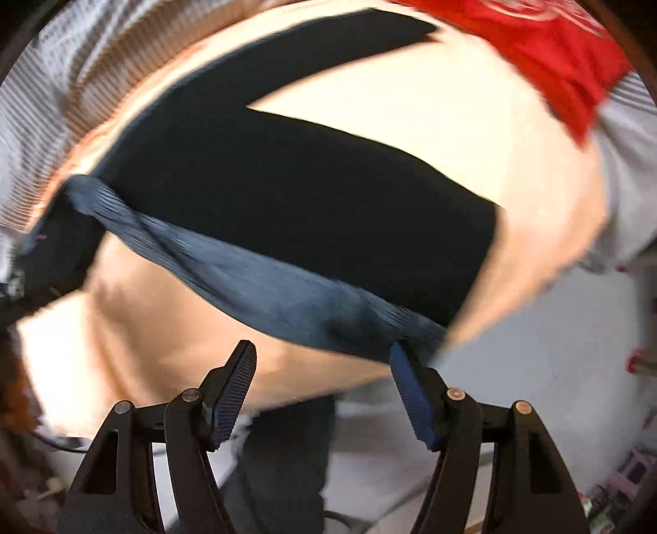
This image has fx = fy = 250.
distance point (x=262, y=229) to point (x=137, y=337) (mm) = 172
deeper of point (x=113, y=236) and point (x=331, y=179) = point (x=113, y=236)
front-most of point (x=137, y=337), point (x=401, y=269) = point (x=401, y=269)
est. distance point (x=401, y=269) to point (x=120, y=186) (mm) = 325
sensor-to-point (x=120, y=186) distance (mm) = 221
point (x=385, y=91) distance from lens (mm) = 175
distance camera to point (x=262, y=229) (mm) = 174
